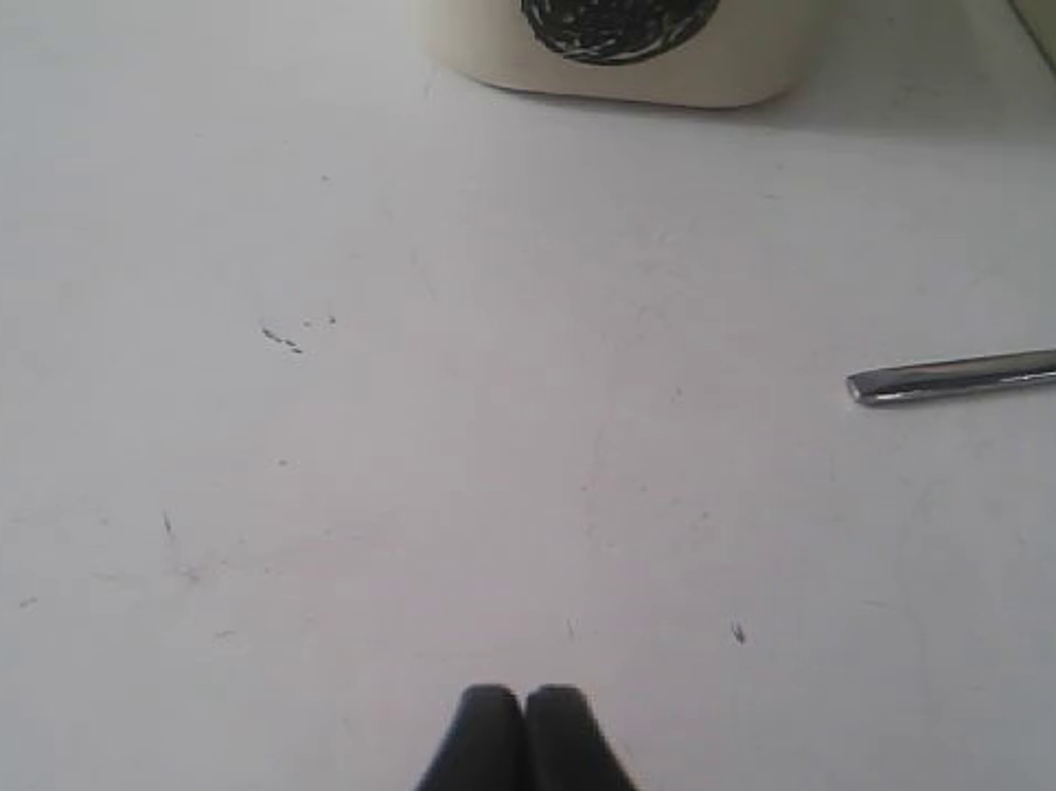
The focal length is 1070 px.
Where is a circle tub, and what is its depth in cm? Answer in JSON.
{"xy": [621, 47], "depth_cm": 38.1}
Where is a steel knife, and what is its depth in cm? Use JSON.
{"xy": [1026, 367], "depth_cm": 32.9}
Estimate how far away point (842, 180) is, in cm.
39.3
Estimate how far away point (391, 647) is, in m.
0.241
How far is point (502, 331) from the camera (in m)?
0.318
